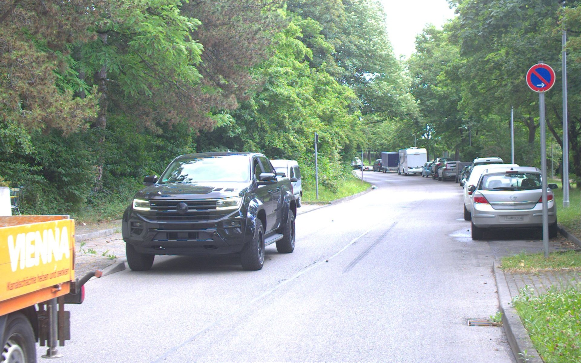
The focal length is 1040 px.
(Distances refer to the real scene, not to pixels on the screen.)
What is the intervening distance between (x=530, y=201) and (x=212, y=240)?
7776 mm

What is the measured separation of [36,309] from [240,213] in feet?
30.1

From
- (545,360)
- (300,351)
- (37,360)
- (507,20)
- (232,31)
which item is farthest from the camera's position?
(232,31)

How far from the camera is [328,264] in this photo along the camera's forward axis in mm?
16489

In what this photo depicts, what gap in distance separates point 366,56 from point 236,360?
7003 cm

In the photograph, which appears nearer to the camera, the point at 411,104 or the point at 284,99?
the point at 284,99

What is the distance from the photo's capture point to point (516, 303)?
1120cm

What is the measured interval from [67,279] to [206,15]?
2197 cm

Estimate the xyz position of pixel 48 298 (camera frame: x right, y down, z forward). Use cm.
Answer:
(-147, 73, 635)

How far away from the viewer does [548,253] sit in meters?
17.6

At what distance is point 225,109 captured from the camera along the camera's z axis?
1522 inches

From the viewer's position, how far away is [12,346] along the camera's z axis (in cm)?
608

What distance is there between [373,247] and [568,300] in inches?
370

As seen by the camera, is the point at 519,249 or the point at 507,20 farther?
the point at 507,20

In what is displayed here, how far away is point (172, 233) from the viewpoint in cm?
1522

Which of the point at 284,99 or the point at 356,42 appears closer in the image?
the point at 284,99

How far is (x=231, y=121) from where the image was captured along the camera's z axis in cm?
3927

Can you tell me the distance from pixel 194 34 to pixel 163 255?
37.6ft

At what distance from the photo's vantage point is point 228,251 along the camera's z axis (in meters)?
15.3

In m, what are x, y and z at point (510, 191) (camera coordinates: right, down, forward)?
(4.39, 0.27, 20.47)

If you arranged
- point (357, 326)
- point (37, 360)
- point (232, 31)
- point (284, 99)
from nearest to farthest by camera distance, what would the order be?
point (37, 360), point (357, 326), point (232, 31), point (284, 99)

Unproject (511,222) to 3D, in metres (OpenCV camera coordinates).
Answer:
(4.36, 0.86, 20.29)

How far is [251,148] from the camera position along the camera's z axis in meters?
44.7
